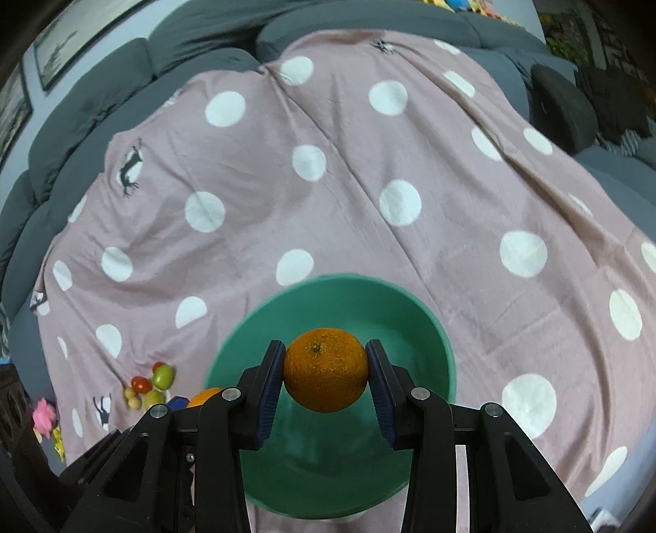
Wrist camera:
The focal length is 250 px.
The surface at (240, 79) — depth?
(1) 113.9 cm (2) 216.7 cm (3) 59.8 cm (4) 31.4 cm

4

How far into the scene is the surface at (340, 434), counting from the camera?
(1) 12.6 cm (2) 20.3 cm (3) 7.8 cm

2

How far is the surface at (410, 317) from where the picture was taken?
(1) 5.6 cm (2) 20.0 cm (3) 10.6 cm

2

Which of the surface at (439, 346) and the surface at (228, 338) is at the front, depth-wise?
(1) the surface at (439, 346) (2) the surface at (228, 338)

1

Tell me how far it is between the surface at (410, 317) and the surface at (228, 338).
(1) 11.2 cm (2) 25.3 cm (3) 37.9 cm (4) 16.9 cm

4

